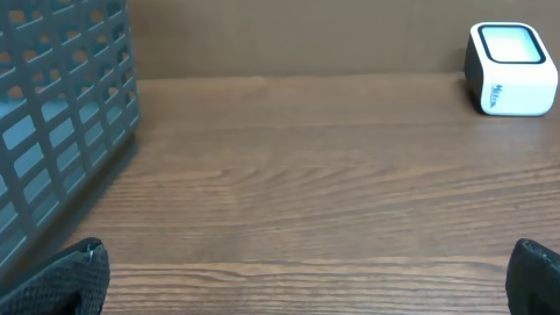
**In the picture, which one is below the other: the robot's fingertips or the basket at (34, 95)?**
In the picture, the robot's fingertips are below the basket at (34, 95).

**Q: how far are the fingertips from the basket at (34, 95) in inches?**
That's about 10 inches.

